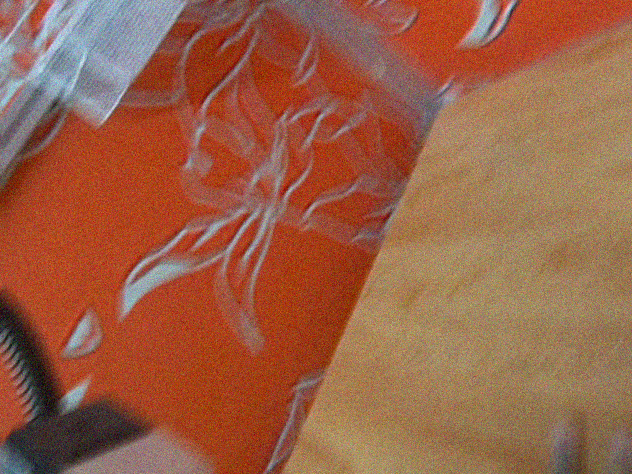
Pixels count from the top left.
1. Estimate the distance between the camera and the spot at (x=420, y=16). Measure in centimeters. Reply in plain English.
Roughly 72.5 cm.
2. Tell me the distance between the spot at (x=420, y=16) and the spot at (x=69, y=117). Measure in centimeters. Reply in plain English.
approx 43.5 cm
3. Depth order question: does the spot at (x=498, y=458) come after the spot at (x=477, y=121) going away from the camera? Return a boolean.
false
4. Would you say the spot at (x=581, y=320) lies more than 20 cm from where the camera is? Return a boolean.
true
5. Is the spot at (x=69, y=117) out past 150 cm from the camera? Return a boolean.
false
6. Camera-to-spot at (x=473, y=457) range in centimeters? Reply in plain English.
Approximately 44.4 cm.
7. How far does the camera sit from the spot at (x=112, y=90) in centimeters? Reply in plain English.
Its depth is about 59.4 cm.
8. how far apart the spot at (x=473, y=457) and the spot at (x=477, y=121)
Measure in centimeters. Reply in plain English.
My estimate is 38.8 cm.
